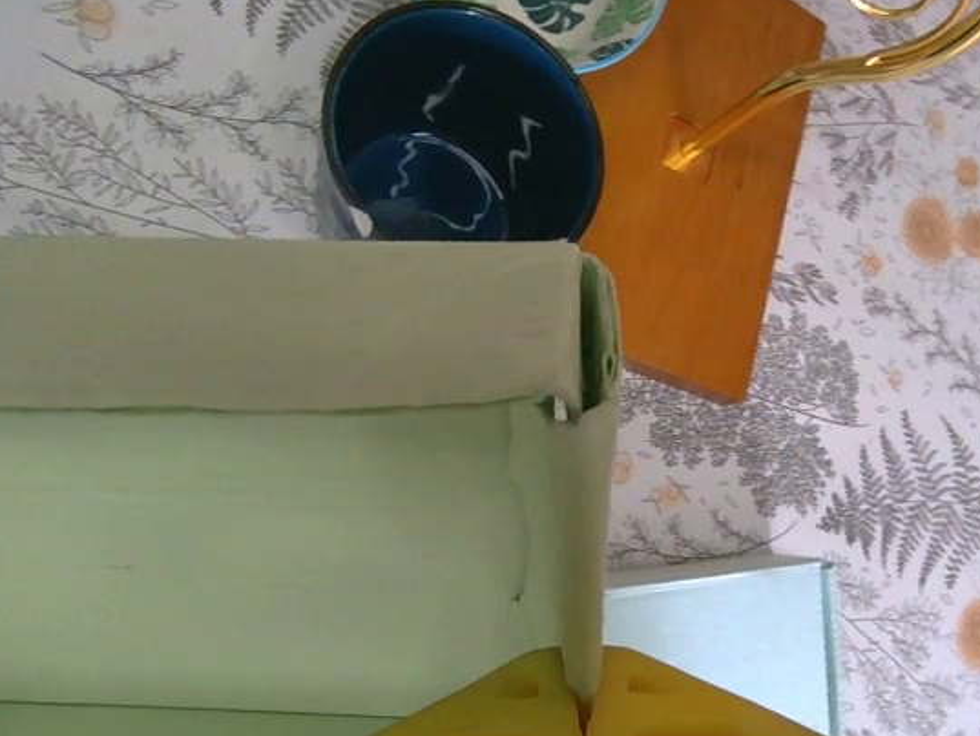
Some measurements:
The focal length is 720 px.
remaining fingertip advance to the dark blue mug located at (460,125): 22.7 centimeters.
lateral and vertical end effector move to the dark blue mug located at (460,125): 4.3 centimeters left, 5.8 centimeters up.
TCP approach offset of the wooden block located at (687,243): 26.2 centimeters.
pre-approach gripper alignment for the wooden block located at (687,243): 5.4 centimeters right, 0.5 centimeters up.
